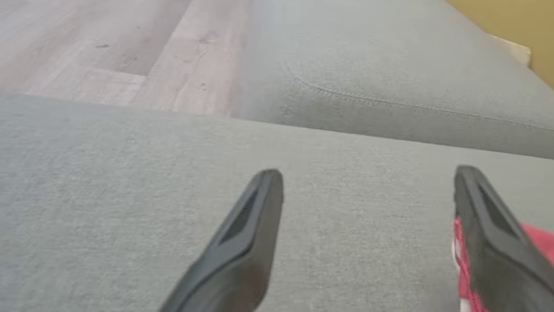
Q1. Tell me the distance from the viewpoint to pixel <86, 69>.
A1. Estimated at 119.6 centimetres.

Q2. How far is pixel <152, 208> from where the picture was taken?
A2. It's roughly 27.6 centimetres from the lens.

Q3. For this image, is pixel <366, 12> less than 100 centimetres away from the camera?
A3. yep

